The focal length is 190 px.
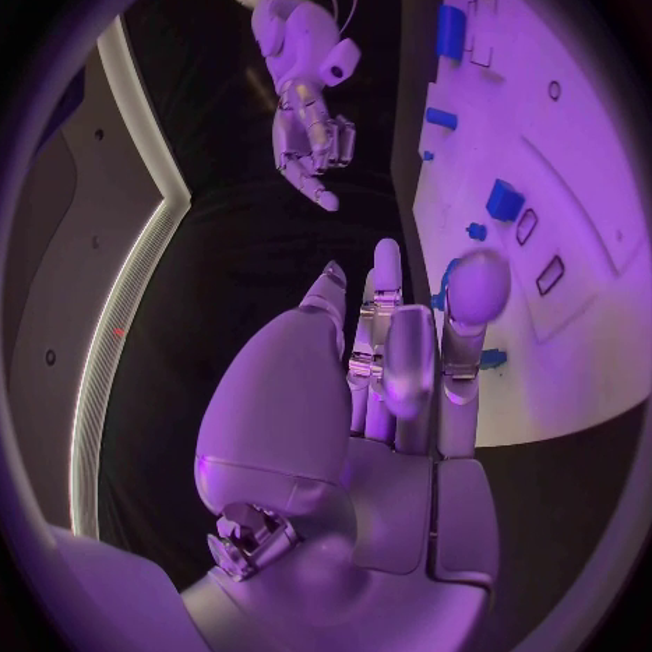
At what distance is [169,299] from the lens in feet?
2.71

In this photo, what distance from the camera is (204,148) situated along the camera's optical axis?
949 mm

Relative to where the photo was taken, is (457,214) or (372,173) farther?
(372,173)

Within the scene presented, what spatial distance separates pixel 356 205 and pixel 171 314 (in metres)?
1.01

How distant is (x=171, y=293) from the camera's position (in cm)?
84.2

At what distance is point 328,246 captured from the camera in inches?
29.59

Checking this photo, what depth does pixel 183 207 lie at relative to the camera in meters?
1.30

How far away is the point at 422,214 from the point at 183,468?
0.89 m

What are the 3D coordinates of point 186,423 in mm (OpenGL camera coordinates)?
(-495, -275, -533)

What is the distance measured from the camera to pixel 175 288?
85.6cm

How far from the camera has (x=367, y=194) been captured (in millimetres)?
851

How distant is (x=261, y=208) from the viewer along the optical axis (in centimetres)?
98.4

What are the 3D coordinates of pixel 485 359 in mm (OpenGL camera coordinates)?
(132, -22, -123)

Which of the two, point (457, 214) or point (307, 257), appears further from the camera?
point (307, 257)

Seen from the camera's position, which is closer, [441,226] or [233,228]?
[441,226]

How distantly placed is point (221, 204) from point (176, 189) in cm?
53.3

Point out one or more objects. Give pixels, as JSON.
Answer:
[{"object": "board", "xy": [585, 200]}]

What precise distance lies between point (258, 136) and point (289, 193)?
0.41 meters
